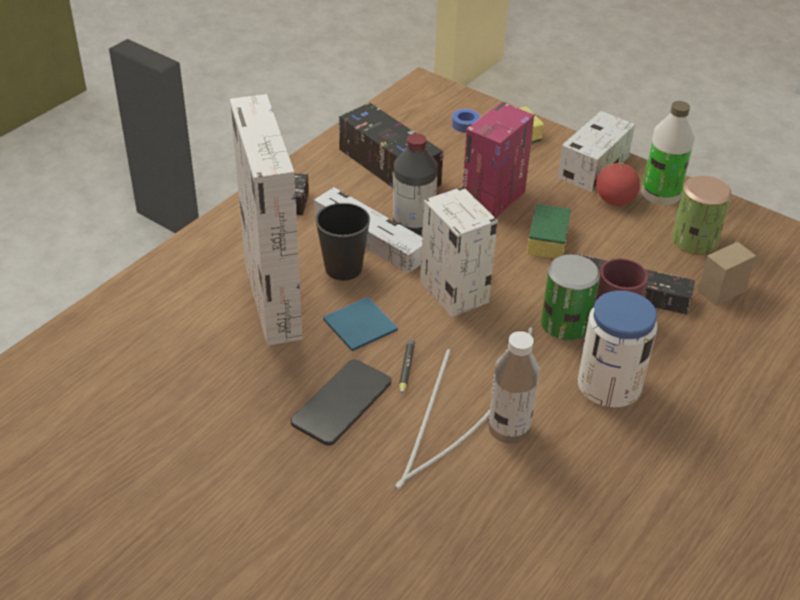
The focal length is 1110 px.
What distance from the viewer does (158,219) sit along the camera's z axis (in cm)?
329.4

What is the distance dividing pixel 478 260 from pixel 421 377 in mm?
192

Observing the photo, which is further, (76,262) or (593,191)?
(76,262)

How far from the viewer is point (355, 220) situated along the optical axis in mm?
1718

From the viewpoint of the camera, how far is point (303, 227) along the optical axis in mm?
1818

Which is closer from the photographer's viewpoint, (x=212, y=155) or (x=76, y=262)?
(x=76, y=262)

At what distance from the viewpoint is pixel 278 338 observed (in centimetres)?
160.9

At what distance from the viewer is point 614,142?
6.227ft

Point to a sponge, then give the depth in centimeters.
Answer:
(548, 231), 176.3 centimeters

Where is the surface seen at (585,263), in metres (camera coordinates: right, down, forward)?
(0.267, -0.053, 1.597)

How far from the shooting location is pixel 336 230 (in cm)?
173.2

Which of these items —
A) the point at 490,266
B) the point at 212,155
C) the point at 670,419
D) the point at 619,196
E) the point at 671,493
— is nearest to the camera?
the point at 671,493

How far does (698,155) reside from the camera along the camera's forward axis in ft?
11.979

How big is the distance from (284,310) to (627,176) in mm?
640

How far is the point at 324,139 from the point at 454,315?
0.510 metres

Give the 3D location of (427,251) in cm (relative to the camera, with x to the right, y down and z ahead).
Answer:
(4.1, -7.3, 166.5)

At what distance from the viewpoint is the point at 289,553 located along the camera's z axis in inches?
53.19

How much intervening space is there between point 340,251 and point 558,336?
0.349 metres
